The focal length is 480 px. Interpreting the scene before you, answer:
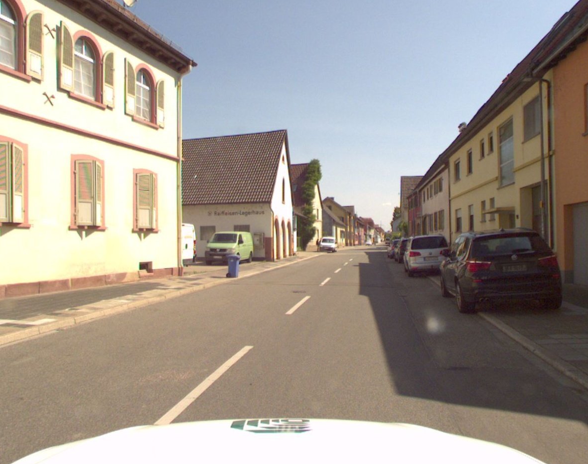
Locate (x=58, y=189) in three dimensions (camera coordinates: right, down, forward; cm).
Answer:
(-648, -113, 1276)

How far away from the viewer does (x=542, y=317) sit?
9095mm

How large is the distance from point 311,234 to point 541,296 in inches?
1901

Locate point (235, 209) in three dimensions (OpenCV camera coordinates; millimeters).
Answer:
(-4231, -1497, 33324)

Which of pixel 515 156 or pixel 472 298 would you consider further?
pixel 515 156

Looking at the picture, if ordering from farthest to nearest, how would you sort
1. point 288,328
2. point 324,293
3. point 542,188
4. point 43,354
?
point 542,188 > point 324,293 > point 288,328 > point 43,354

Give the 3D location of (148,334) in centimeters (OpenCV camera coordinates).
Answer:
(-241, 165, 771)

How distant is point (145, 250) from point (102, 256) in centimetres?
221

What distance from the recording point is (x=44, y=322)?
318 inches

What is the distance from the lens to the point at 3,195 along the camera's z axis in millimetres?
10880

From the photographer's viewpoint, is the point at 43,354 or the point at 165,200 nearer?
the point at 43,354

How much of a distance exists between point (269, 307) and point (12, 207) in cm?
672

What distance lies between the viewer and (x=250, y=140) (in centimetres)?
3842

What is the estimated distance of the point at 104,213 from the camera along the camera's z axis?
1453cm

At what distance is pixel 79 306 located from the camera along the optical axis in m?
10.00

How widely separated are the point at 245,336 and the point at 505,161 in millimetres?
17384

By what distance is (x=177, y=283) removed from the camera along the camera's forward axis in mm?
15785

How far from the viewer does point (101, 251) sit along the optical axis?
14389 mm

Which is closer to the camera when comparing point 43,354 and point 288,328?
point 43,354

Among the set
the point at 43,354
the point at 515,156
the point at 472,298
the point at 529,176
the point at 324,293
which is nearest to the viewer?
the point at 43,354

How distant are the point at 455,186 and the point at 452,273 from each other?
2065 cm

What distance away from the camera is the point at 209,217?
111ft

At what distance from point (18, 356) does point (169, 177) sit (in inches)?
489
